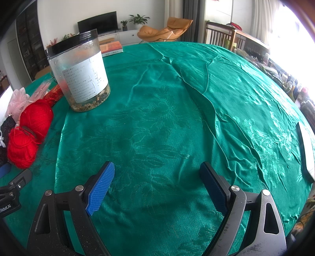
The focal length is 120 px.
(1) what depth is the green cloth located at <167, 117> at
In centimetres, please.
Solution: Roughly 16.2 centimetres.
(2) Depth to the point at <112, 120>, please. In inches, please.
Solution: 6.4 inches.
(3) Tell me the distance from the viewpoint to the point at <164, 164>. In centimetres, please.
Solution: Approximately 12.2 centimetres.
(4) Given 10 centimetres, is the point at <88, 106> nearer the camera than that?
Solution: no
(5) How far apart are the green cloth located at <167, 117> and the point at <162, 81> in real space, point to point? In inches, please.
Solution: Approximately 3.7 inches.
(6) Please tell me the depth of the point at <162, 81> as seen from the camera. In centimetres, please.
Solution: It's 21.9 centimetres away.
